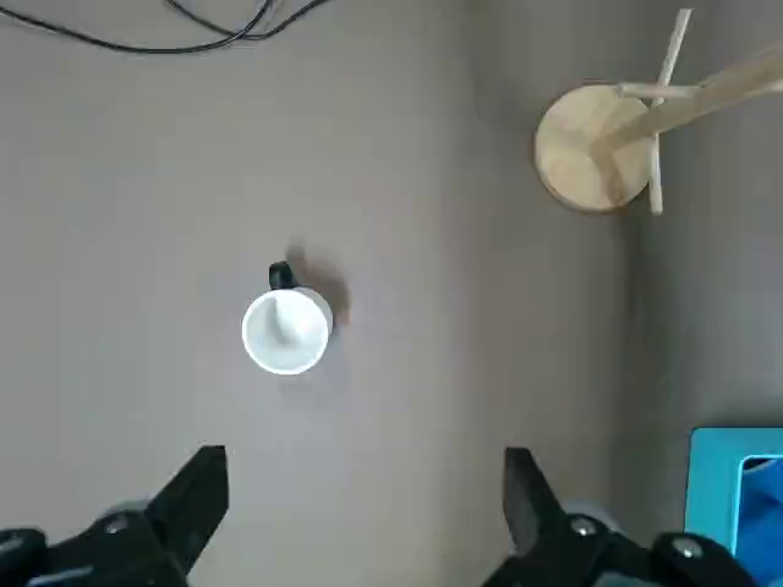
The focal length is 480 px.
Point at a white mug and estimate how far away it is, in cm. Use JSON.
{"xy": [286, 324], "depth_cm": 60.7}
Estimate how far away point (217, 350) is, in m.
0.61
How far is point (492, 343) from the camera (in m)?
0.61
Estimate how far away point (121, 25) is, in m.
0.57
